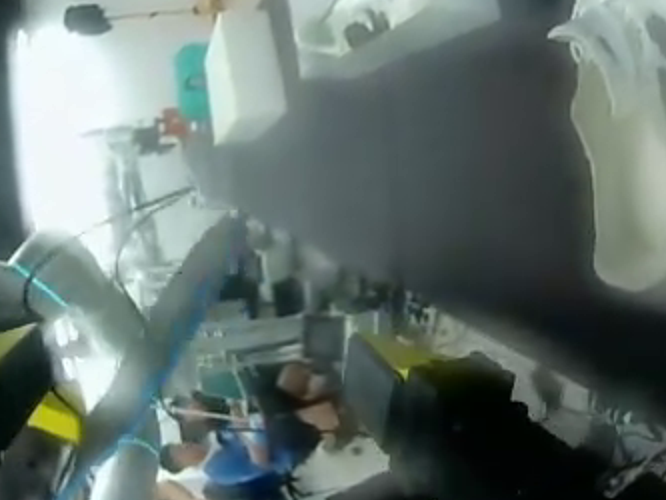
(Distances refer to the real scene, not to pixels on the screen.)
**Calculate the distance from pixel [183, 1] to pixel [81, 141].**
3.38 m

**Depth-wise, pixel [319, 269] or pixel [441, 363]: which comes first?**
pixel [441, 363]

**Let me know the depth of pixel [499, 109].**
0.43 m

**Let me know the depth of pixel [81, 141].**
1.44 m

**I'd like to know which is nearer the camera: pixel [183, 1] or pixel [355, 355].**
pixel [355, 355]

